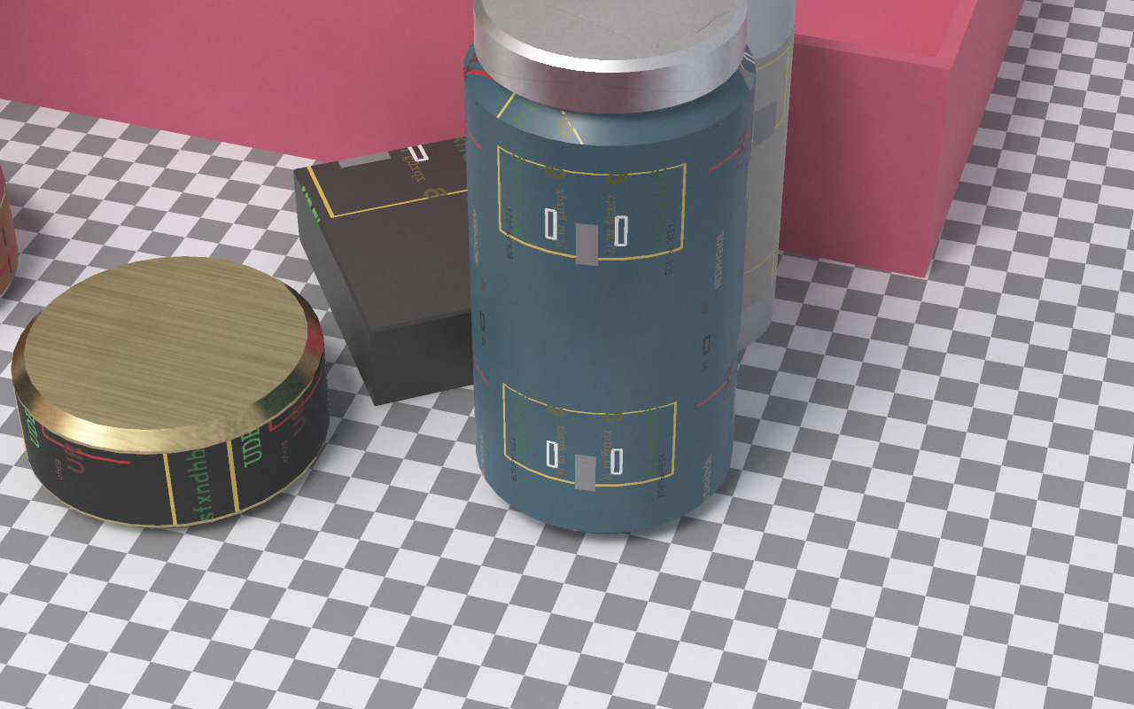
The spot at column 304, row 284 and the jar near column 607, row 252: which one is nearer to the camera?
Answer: The jar near column 607, row 252
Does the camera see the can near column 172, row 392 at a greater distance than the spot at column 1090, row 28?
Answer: No
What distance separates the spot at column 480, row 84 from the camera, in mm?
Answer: Approximately 532 mm
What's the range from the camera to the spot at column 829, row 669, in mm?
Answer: Approximately 561 mm
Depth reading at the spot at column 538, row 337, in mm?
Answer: Approximately 556 mm
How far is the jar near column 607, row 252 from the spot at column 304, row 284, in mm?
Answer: Approximately 178 mm
